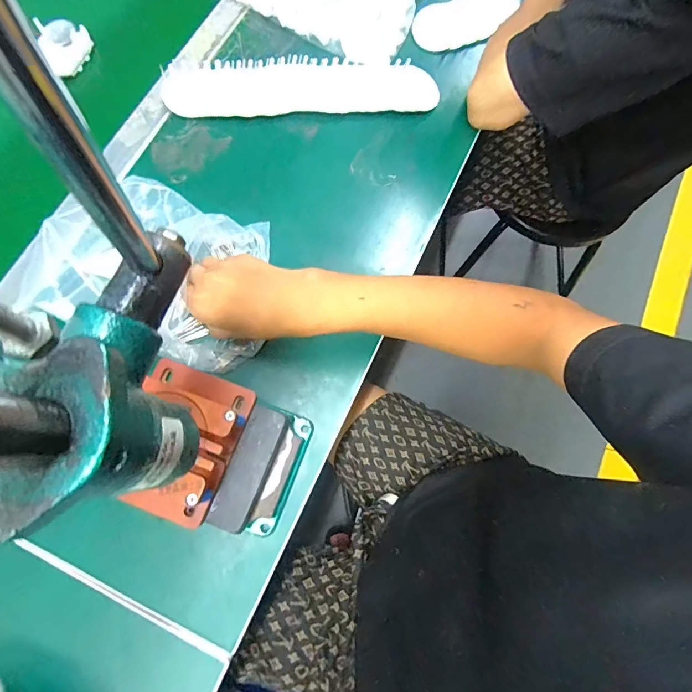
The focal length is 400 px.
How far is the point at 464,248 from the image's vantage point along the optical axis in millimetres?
1465

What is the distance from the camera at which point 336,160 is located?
18.67 inches

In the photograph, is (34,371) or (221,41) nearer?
(34,371)

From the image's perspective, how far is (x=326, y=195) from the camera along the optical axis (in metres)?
0.467

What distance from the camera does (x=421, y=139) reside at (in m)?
0.484

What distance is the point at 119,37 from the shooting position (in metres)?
0.514

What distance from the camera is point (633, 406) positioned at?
256 millimetres

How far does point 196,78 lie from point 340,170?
198mm

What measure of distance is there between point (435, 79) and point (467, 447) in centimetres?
48.2

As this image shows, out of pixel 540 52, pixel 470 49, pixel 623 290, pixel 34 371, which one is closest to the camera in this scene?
pixel 34 371

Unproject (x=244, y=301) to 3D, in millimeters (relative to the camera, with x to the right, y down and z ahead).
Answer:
(-83, -36, 330)

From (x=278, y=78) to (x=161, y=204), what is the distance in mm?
210

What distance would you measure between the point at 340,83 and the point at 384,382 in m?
0.782

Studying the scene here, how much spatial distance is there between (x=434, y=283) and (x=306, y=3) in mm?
433

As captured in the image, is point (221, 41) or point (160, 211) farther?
point (221, 41)

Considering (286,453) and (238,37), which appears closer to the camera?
(286,453)

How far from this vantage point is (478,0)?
1.773 feet

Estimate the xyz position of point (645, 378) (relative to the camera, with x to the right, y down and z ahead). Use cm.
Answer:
(19.3, 2.1, 26.0)

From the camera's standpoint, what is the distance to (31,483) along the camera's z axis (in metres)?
0.125

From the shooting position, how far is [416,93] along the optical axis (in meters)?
0.489

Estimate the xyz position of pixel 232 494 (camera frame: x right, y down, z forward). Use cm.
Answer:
(-9.0, 11.8, 31.9)

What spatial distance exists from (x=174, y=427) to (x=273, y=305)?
161mm

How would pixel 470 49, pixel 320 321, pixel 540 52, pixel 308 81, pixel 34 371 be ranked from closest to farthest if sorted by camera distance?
pixel 34 371, pixel 320 321, pixel 540 52, pixel 308 81, pixel 470 49
